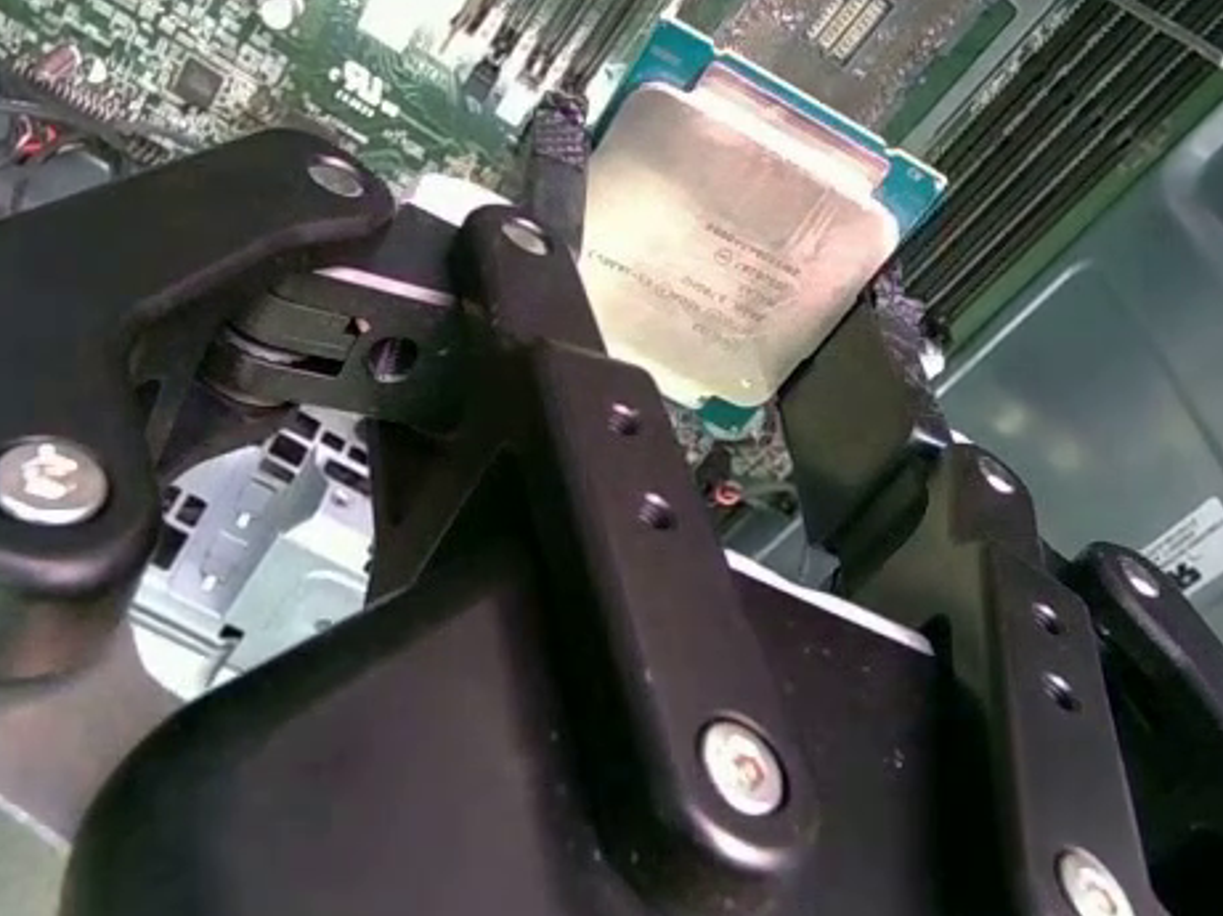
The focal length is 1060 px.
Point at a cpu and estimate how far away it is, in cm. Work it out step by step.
Position in the image: (768, 203)
Endpoints: (589, 157), (844, 306)
Size in the image = sqrt((844 - 589)**2 + (306 - 157)**2) = 295 px
True size ~ 4.1 cm
Distance = focal length * true size / size in the image = 1060 * 4.1 / 295 = 14.7 cm
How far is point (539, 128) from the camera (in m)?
0.14
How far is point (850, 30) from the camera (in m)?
0.26
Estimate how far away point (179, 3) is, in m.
0.27
